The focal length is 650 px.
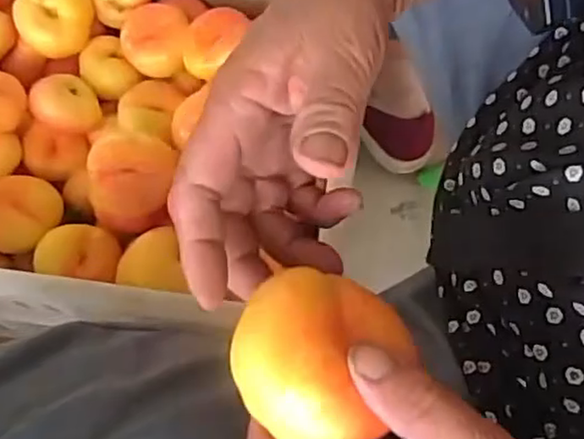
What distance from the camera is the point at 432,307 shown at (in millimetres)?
386

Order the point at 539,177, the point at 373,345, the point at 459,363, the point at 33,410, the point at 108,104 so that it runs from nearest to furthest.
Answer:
the point at 373,345 < the point at 33,410 < the point at 539,177 < the point at 459,363 < the point at 108,104

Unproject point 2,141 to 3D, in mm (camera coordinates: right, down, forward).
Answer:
(-249, -66, 571)

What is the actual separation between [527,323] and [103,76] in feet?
1.455

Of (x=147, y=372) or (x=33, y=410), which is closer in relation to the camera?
(x=33, y=410)

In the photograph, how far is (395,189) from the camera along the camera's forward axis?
798 millimetres

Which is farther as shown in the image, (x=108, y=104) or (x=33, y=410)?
(x=108, y=104)

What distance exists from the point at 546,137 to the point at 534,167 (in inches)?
0.77

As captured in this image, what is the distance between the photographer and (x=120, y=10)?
0.611 meters

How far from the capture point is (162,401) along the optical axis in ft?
0.951

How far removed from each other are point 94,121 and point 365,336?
0.415 metres

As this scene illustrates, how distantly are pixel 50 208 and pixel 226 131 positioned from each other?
1.180 feet

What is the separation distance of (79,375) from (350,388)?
14.1 centimetres

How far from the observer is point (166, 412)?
11.21 inches

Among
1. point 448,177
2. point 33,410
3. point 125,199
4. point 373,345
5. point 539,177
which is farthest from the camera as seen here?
point 125,199

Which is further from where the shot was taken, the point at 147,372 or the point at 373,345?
the point at 147,372

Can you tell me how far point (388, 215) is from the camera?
2.589 feet

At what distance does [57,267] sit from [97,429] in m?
0.291

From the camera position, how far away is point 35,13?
0.579 metres

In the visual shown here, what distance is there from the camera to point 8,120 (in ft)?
1.797

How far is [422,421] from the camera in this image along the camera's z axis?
0.211m

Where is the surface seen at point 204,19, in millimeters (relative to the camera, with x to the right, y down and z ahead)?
(-76, -173, 572)

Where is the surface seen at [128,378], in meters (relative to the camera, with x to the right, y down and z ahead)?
(-0.075, 0.073, 0.299)
